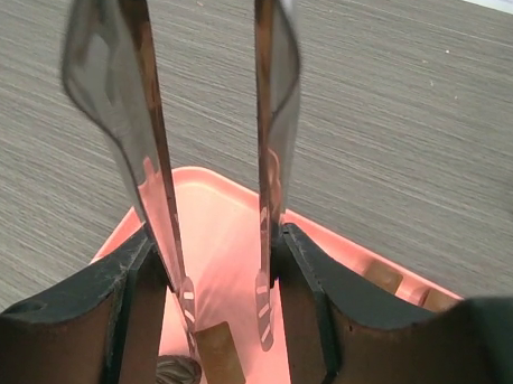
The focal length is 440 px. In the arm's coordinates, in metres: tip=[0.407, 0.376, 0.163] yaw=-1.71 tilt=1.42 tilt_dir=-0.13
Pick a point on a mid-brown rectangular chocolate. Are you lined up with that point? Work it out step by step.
Mid-brown rectangular chocolate: at (220, 354)
Spot straight below the gripper: (240, 327)
Gap right in the image ≈ -0.012 m
Gap up in the image ≈ -0.017 m
Image right, in the arm's axes = (cos(yaw), sin(yaw)) = (cos(-1.71), sin(-1.71)) = (-0.139, -0.990)
Image up, in the arm's axes = (-sin(yaw), cos(yaw)) = (0.990, -0.139)
Move = gap right × image right + gap up × image up = -0.012 × (-0.139, -0.990) + (-0.017) × (0.990, -0.139) = (-0.015, 0.014) m
Goal = tip + move = (0.407, 0.376) + (-0.015, 0.014) = (0.392, 0.390) m
Distance to move = √((-0.015)² + 0.014²) = 0.021 m
Lined up (within 0.02 m)? 0.021 ≥ 0.02, so no
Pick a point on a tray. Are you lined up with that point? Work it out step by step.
Tray: at (218, 239)
Spot straight below the gripper: (240, 327)
Gap right in the image ≈ -0.014 m
Gap up in the image ≈ 0.058 m
Image right, in the arm's axes = (cos(yaw), sin(yaw)) = (cos(-1.71), sin(-1.71)) = (-0.139, -0.990)
Image up, in the arm's axes = (-sin(yaw), cos(yaw)) = (0.990, -0.139)
Move = gap right × image right + gap up × image up = -0.014 × (-0.139, -0.990) + 0.058 × (0.990, -0.139) = (0.059, 0.006) m
Goal = tip + move = (0.407, 0.376) + (0.059, 0.006) = (0.466, 0.382) m
Distance to move = √(0.059² + 0.006²) = 0.059 m
Lined up (within 0.02 m)? 0.059 ≥ 0.02, so no
